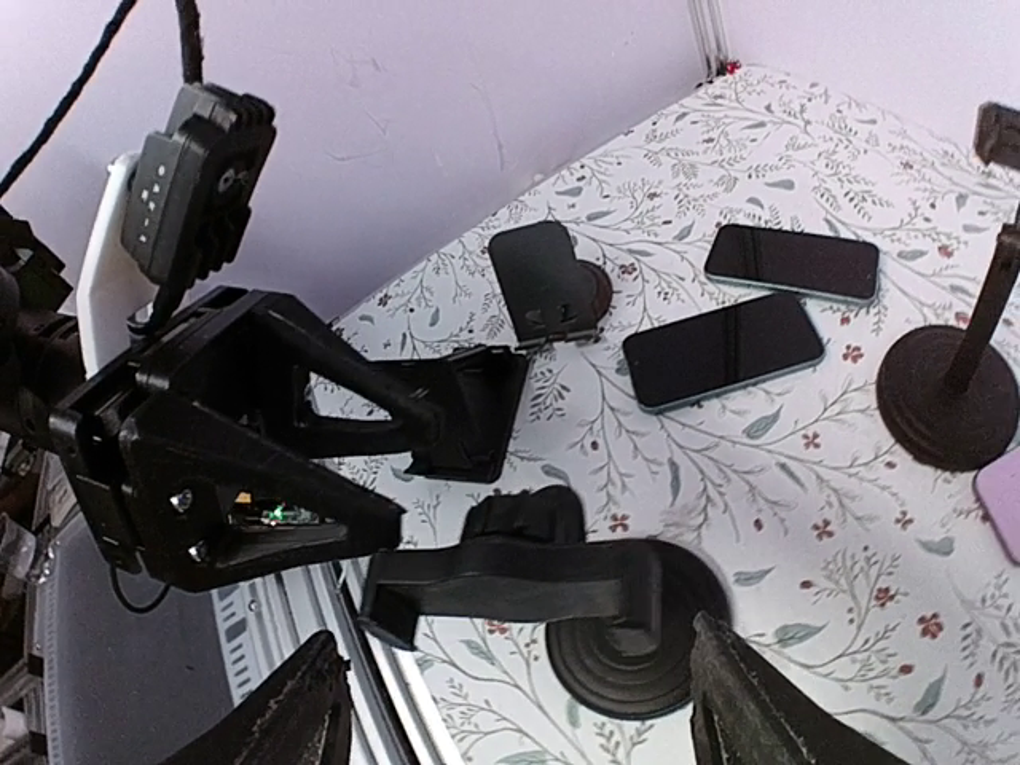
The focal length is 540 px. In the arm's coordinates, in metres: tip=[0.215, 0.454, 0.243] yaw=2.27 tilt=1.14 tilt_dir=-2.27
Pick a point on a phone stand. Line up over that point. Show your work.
Phone stand: pixel (947, 391)
Going straight down, the gripper lands at: (665, 704)
Error right in the picture ~ 0.224 m
Error up in the picture ~ 0.145 m
Picture right, in the arm's axes = (cos(yaw), sin(yaw)) = (cos(2.27), sin(2.27)) = (-0.644, 0.765)
Picture up, in the arm's axes = (-sin(yaw), cos(yaw)) = (-0.765, -0.644)
Move = error right * picture right + error up * picture up = 0.224 * (-0.644, 0.765) + 0.145 * (-0.765, -0.644) = (-0.255, 0.078) m
Goal = tip + move = (0.215, 0.454) + (-0.255, 0.078) = (-0.040, 0.532) m
Length of the move = sqrt((-0.255)**2 + 0.078**2) = 0.267 m
Already lined up (within 0.02 m)? 0.267 >= 0.02, so no
